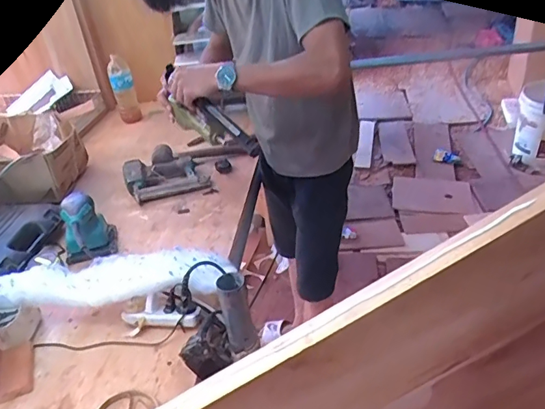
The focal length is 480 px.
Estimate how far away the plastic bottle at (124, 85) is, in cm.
175.3
